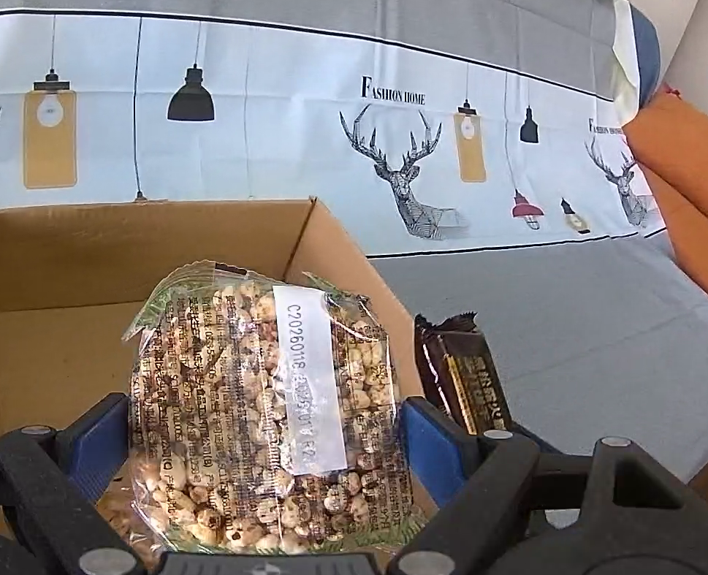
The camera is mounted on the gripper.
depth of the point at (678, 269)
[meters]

0.972 meters

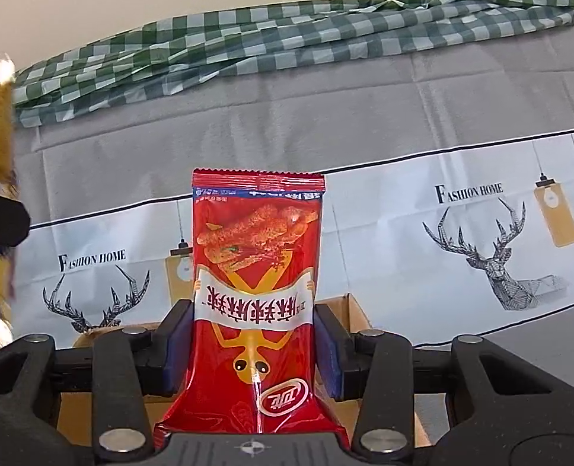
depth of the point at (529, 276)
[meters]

0.601 meters

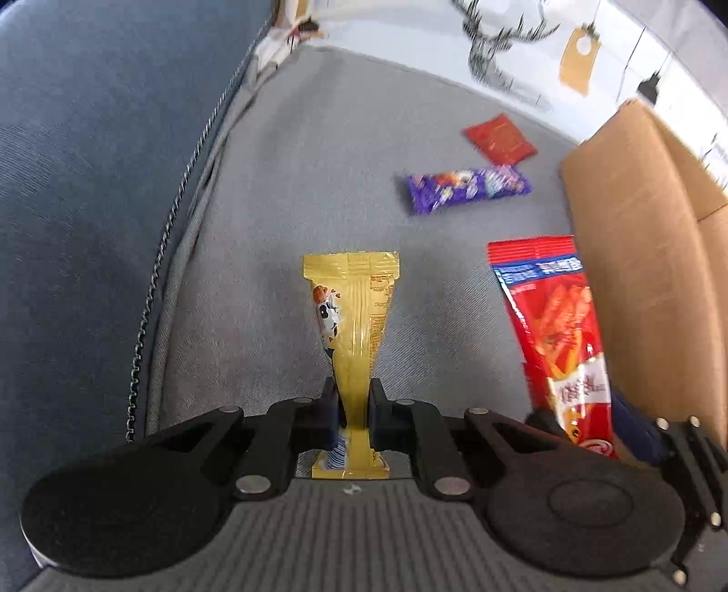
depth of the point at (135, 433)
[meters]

0.132 meters

